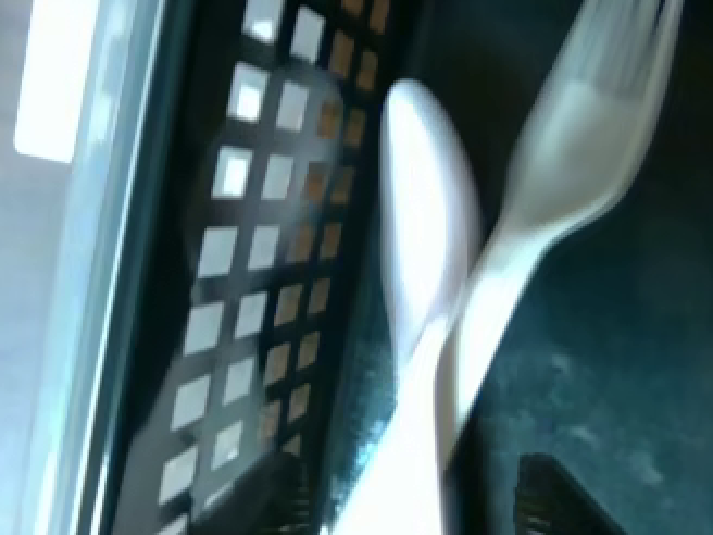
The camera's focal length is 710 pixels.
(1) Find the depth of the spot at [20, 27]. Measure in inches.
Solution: 7.7
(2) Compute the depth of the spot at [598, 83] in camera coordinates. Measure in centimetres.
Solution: 14.8
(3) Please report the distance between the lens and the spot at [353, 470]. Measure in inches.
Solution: 7.0
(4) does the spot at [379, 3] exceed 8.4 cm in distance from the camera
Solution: yes
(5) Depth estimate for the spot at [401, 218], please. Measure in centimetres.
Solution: 15.5
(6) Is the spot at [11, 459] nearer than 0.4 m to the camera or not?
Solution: yes
